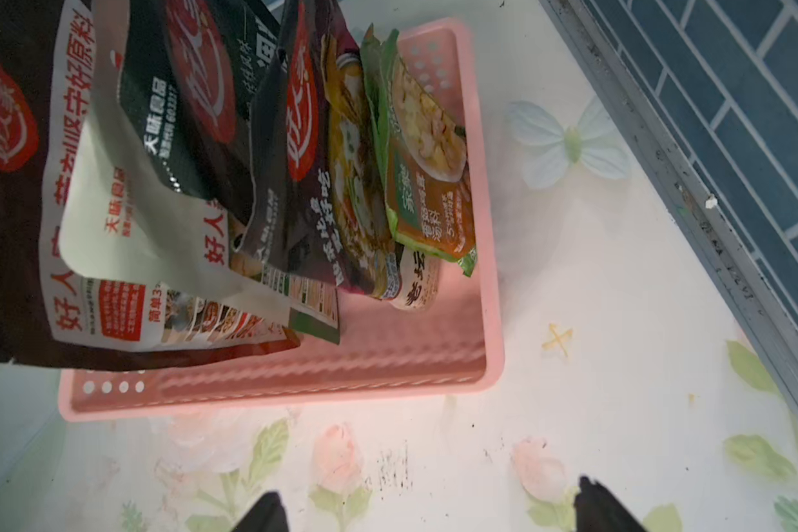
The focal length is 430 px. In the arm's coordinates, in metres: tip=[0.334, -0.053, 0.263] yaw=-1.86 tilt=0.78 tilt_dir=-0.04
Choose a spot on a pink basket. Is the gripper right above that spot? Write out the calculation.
Pink basket: at (430, 352)
Spot straight below the gripper: (504, 427)
Gap right in the picture ≈ -0.056 m
Gap up in the picture ≈ 0.053 m
Picture right, in the arm's axes = (cos(yaw), sin(yaw)) = (cos(-1.86), sin(-1.86)) = (-0.285, -0.958)
Picture up, in the arm's axes = (-sin(yaw), cos(yaw)) = (0.958, -0.285)
Move = gap right × picture right + gap up × picture up = -0.056 × (-0.285, -0.958) + 0.053 × (0.958, -0.285) = (0.067, 0.039) m
Goal = tip + move = (0.334, -0.053) + (0.067, 0.039) = (0.401, -0.014) m
Distance to move = √(0.067² + 0.039²) = 0.078 m
Lined up (within 0.02 m)? 0.078 ≥ 0.02, so no
